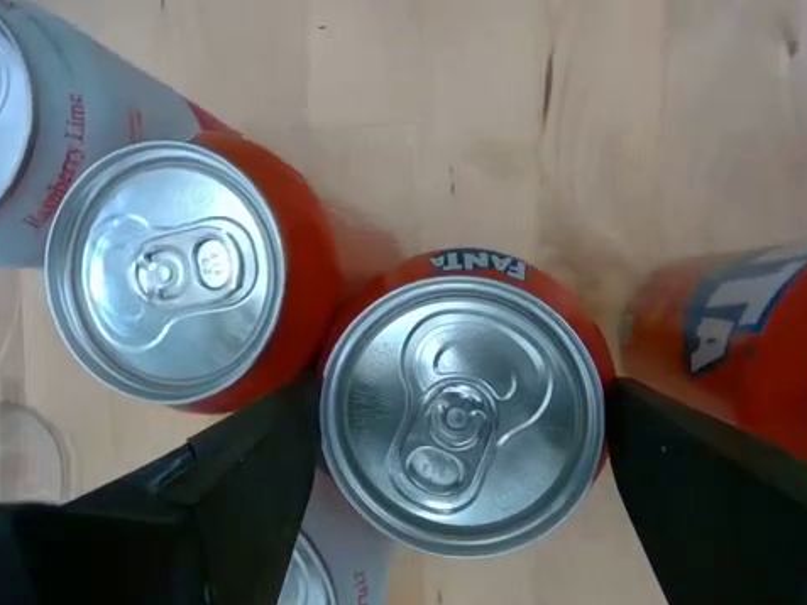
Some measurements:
> What's the actual width across the red-and-silver aluminium can seen at column 469, row 369 (centimeters)?
It measures about 5.1 cm.
